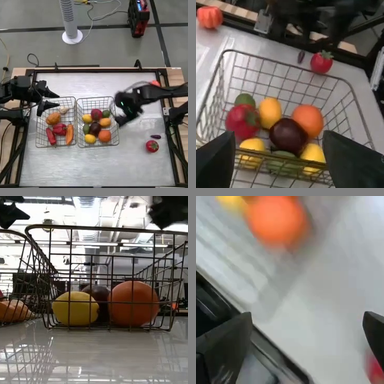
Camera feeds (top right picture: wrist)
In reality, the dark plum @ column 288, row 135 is 7.4 cm wide.
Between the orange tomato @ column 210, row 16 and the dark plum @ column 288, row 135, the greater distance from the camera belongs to the orange tomato.
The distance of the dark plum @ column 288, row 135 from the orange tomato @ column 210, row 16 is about 46.4 cm.
